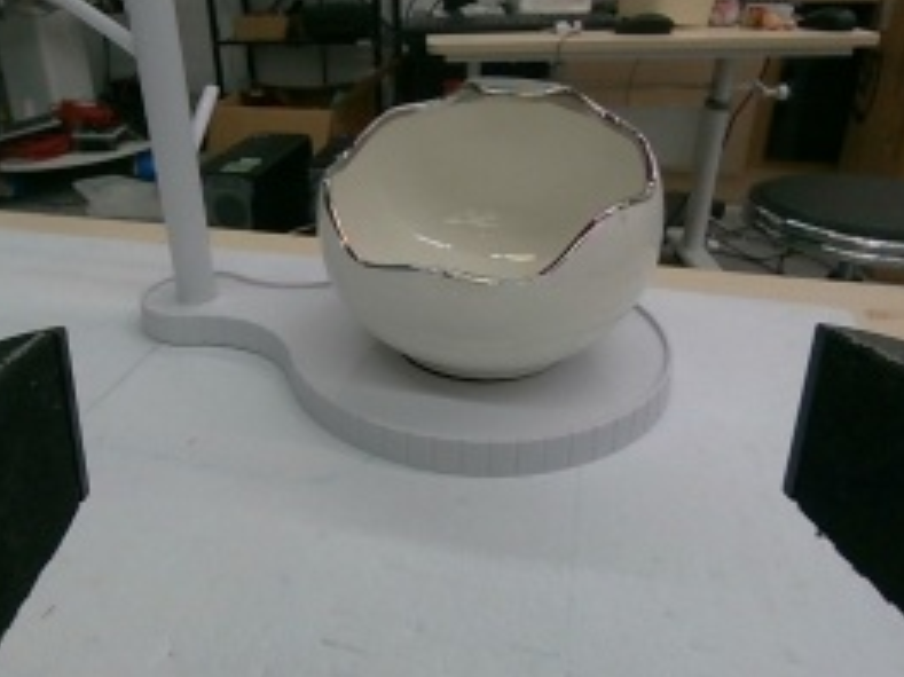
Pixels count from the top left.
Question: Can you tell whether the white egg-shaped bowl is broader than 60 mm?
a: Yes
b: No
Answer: a: Yes

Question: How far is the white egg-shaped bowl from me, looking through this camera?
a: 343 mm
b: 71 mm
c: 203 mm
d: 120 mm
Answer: a: 343 mm

